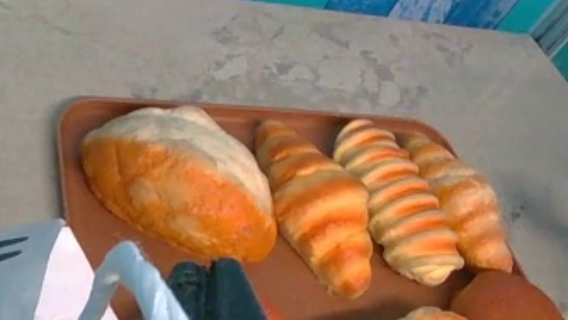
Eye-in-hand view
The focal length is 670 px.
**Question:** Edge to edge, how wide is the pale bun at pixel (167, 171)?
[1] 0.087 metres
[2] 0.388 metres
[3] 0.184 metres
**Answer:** 1

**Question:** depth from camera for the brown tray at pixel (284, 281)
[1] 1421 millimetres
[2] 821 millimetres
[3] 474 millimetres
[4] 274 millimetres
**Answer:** 3

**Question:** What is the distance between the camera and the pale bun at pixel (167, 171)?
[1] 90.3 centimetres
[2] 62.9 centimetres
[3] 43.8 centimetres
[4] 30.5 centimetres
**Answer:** 3

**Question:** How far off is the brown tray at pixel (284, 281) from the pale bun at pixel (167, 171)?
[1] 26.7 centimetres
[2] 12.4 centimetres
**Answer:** 2

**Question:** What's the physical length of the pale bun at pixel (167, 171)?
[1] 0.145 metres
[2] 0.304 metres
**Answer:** 1

